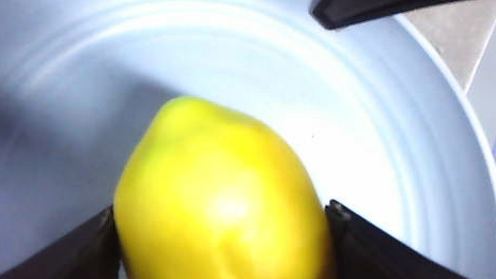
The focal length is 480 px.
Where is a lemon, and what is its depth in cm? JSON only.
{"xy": [223, 236], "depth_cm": 10.2}
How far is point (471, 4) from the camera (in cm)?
30.7
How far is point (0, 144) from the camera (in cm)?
18.8
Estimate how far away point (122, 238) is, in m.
0.115
